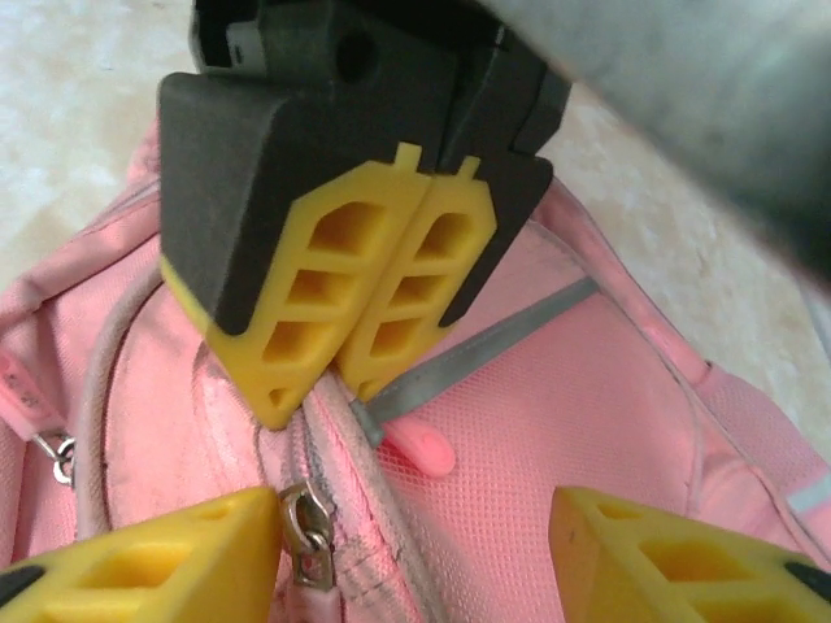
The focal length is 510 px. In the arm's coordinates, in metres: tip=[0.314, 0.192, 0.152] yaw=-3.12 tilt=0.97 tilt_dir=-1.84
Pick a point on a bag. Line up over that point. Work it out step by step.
Bag: at (111, 360)
Spot straight below the gripper: (419, 509)
Offset right in the image ≈ -0.061 m
Offset up in the image ≈ 0.033 m
Image right, in the arm's axes = (cos(yaw), sin(yaw)) = (cos(-3.12), sin(-3.12)) = (-1.000, -0.022)
Image up, in the arm's axes = (-sin(yaw), cos(yaw)) = (0.022, -1.000)
Move = offset right · image right + offset up · image up = -0.061 · (-1.000, -0.022) + 0.033 · (0.022, -1.000) = (0.062, -0.032) m
Goal = tip + move = (0.314, 0.192) + (0.062, -0.032) = (0.376, 0.160) m
Length of the move = √(0.062² + (-0.032)²) = 0.070 m
Lined up before the move (within 0.02 m)? 0.070 ≥ 0.02, so no
